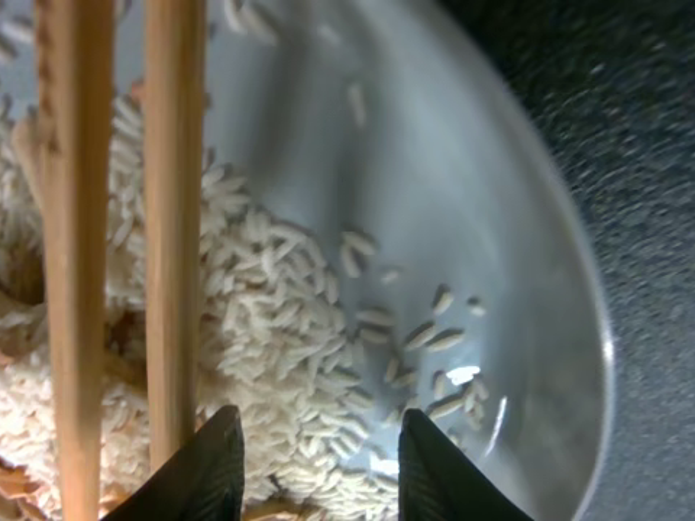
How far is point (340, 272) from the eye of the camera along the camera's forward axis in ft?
0.270

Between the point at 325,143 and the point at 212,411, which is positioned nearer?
the point at 325,143

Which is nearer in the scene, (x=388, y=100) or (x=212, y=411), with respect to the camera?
(x=388, y=100)

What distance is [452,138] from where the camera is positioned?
71 mm

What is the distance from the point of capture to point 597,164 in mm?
75

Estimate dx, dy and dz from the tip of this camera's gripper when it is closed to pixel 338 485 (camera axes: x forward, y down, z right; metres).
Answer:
(0.018, 0.020, 0.005)

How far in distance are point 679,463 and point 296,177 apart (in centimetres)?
10.0

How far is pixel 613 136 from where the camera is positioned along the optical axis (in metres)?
0.072

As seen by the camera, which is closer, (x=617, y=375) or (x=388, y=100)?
(x=388, y=100)

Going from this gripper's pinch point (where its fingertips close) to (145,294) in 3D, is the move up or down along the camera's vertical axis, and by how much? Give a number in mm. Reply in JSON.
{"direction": "up", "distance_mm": 28}

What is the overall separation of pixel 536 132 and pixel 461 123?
0.012 metres

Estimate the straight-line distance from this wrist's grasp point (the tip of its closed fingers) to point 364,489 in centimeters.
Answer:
3.0

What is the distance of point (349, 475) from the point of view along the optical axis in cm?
11.1

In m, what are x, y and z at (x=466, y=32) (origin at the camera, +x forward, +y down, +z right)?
(0.066, -0.032, 0.016)

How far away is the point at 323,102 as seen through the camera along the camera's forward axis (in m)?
0.070

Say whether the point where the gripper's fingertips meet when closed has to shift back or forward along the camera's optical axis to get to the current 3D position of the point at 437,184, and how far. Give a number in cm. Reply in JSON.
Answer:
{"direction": "back", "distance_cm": 2.2}

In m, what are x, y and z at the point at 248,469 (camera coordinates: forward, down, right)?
(0.107, 0.049, -0.023)

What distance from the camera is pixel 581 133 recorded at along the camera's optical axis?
7.3 cm

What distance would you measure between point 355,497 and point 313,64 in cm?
9.9

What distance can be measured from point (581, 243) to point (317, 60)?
52mm

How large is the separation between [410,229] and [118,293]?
5.3cm

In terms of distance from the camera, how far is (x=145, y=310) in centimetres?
8.3

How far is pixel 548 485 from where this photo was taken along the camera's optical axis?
0.106m

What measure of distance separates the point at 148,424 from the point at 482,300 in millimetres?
67

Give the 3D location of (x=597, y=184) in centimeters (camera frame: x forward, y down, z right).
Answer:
(7.6, -1.2, 3.9)
